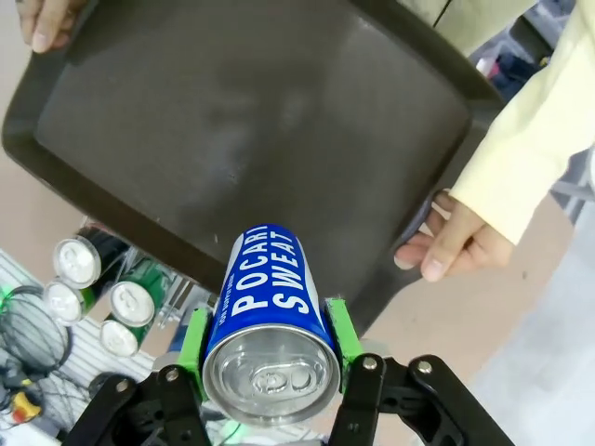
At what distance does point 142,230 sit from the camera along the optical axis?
0.26m

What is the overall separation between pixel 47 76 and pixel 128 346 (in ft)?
0.93

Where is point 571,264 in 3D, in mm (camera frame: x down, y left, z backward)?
(190, -1546, -1449)

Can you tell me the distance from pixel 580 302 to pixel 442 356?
139.6cm

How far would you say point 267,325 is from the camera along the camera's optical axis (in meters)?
0.10

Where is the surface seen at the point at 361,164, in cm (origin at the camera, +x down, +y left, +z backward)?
(-5.8, -5.5, -28.7)

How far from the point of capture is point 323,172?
28.6 cm

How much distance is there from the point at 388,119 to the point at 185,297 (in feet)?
1.16

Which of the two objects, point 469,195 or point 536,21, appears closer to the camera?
point 469,195

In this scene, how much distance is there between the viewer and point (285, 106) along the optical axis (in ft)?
0.87

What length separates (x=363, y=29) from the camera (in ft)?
0.83

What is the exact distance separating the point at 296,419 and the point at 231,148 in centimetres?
21.8

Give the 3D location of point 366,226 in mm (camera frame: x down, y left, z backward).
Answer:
(-4, -63, -304)

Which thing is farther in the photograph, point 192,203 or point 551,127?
point 192,203

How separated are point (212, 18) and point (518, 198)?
0.929 feet

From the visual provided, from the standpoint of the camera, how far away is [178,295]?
449 millimetres

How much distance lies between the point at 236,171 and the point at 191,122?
0.06m

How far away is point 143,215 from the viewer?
0.27m

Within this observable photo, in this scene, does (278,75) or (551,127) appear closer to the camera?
(551,127)

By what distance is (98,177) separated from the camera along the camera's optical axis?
0.26m

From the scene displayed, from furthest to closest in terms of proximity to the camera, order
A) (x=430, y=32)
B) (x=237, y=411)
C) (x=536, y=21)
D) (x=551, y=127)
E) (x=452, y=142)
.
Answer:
(x=536, y=21) > (x=452, y=142) > (x=430, y=32) > (x=551, y=127) > (x=237, y=411)

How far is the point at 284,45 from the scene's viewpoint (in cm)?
25.1

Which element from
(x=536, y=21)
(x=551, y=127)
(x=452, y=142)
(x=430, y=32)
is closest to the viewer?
(x=551, y=127)
